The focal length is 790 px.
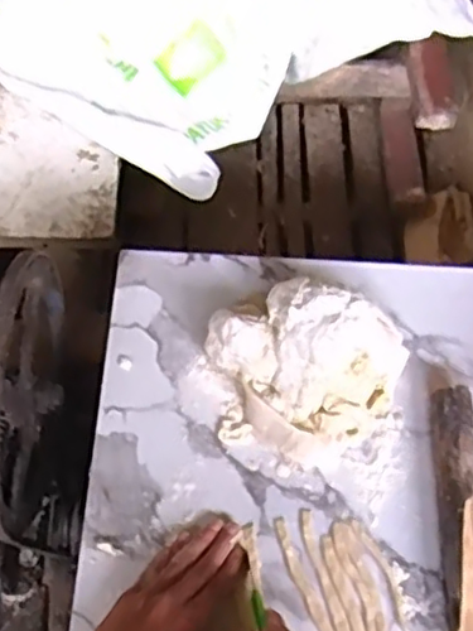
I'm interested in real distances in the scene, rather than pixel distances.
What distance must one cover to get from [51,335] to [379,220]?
701 mm

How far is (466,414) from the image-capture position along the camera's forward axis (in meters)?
0.681

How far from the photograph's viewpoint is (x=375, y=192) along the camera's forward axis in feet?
4.366

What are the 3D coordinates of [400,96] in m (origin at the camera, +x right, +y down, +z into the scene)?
(0.256, -0.339, 1.299)

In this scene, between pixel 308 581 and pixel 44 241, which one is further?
pixel 44 241

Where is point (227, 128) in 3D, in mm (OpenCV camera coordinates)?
(-13, -253, 1117)

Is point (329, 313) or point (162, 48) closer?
point (329, 313)

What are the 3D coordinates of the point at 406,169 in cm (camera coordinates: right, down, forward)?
(27.1, -22.8, 130.8)

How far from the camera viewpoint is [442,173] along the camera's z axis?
4.471ft

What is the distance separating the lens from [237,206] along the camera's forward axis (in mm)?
1294

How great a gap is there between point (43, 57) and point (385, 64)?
0.507 metres

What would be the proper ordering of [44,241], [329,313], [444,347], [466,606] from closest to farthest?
1. [466,606]
2. [329,313]
3. [444,347]
4. [44,241]

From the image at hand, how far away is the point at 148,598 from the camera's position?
58.7 cm

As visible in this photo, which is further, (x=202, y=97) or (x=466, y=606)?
(x=202, y=97)

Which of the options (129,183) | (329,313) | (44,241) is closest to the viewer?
(329,313)

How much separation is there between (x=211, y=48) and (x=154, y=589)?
75.5cm

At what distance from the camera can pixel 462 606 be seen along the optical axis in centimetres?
59.7

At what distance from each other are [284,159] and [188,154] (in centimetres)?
32.9

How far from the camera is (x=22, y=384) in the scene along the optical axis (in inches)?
26.81

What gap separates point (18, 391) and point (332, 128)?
0.881 metres

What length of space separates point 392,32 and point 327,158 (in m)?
0.263

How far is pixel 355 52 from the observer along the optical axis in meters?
1.166

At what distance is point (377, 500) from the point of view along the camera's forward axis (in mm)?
669
